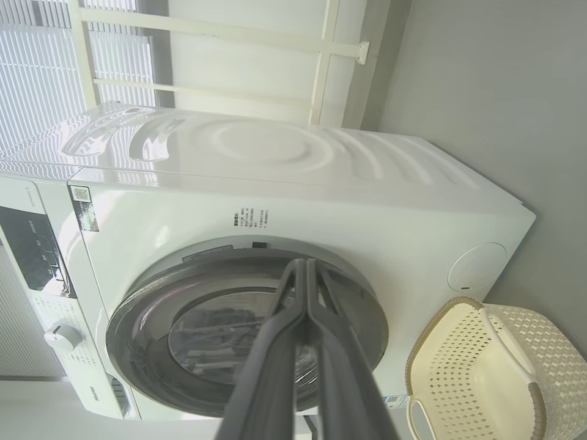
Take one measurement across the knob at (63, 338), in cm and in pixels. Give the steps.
Actual size ≈ 5.6 cm
Opposite edges: (51, 326), (73, 348)
Size in pixels = sqrt((73 - 51)^2 + (348 - 326)^2) = 31 px
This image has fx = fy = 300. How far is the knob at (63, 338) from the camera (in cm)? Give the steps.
Depth = focal length * actual size / size in pixels = 300 * 5.6 / 31 = 54.2 cm
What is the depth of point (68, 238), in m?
0.423
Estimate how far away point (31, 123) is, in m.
1.181
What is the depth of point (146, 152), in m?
0.480
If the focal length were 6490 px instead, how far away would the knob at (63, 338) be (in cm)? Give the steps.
Depth = focal length * actual size / size in pixels = 6490 * 5.6 / 31 = 1172.4 cm
